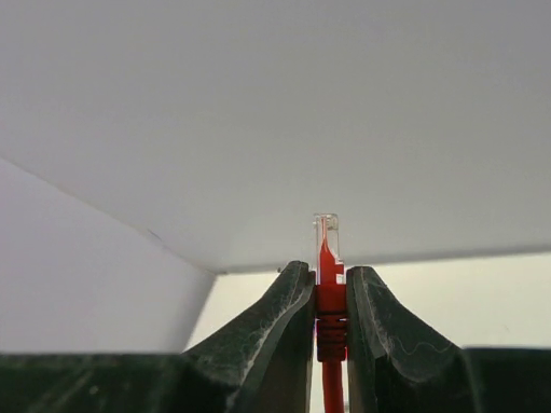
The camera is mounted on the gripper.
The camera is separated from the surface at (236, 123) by 51.2 centimeters.
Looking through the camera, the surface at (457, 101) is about 35.9 centimeters away.
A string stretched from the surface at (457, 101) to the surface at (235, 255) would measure 61.9 centimeters.
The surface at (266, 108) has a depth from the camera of 46.7 centimeters.
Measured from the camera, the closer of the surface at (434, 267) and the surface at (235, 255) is the surface at (434, 267).
